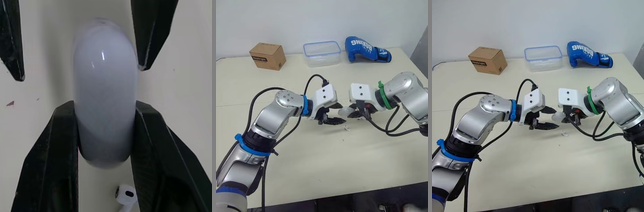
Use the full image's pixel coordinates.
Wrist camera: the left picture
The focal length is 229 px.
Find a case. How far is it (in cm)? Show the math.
Pixel: (105, 88)
Opposite edges: (73, 93), (136, 93)
Size in pixels = 136 - 73 = 63 px
Real size ≈ 2.0 cm
Distance from the camera = focal length × real size / size in pixels = 229 × 2.0 / 63 = 7.3 cm
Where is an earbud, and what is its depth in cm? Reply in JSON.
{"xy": [124, 200], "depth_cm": 15.6}
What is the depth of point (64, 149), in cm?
6.3
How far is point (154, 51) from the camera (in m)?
0.085
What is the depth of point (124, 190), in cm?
16.0
